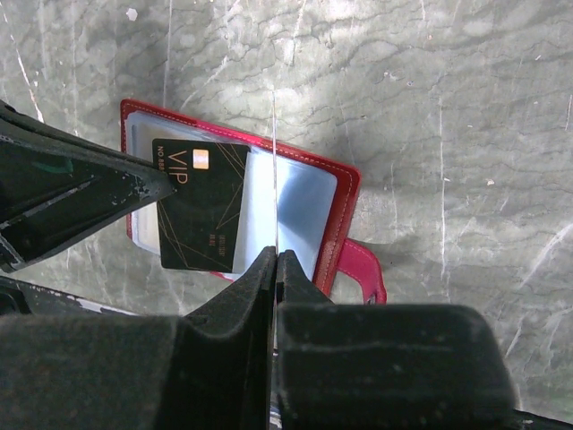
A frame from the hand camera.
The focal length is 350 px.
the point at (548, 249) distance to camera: 16 cm
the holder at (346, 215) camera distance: 19 cm
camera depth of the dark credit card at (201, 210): 21 cm
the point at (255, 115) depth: 19 cm
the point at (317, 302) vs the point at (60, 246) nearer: the point at (317, 302)
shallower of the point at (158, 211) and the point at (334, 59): the point at (334, 59)
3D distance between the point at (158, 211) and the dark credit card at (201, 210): 3 cm
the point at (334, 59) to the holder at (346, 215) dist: 8 cm
